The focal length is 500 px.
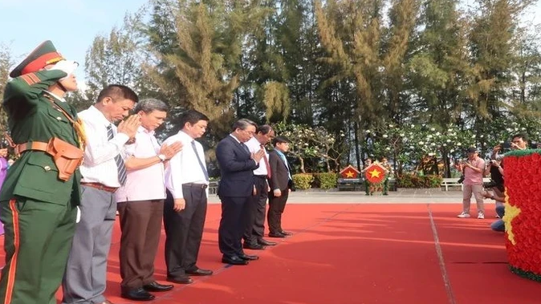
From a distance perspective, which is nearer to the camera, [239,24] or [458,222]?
[458,222]

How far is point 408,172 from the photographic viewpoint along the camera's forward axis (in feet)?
74.6

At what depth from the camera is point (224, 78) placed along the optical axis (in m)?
25.5

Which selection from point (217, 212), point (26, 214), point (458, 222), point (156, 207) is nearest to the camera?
point (26, 214)

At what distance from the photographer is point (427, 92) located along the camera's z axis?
23.1 m

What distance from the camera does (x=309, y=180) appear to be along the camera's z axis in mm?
22448

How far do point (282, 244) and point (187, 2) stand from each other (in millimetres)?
21783

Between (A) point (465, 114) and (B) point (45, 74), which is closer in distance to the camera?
(B) point (45, 74)

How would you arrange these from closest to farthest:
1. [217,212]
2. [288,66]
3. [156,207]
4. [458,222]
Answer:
[156,207], [458,222], [217,212], [288,66]

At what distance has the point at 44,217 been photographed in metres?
2.45

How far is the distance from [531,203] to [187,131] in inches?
115

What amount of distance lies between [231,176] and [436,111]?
2035 centimetres

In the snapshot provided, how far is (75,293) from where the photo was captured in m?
3.10

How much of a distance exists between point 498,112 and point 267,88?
1094cm

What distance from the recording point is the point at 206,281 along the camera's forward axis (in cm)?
426

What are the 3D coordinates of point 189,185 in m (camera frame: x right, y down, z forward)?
(-0.68, 0.28, 4.26)

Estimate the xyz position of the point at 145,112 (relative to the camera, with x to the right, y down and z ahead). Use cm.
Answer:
(-90, -28, 366)

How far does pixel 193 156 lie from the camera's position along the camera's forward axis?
4.34 meters

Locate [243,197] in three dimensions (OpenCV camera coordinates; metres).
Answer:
(-0.27, 0.46, 5.02)

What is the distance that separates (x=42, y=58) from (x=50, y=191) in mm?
694

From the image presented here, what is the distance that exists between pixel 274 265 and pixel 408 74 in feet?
65.5

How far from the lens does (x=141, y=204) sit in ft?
11.7
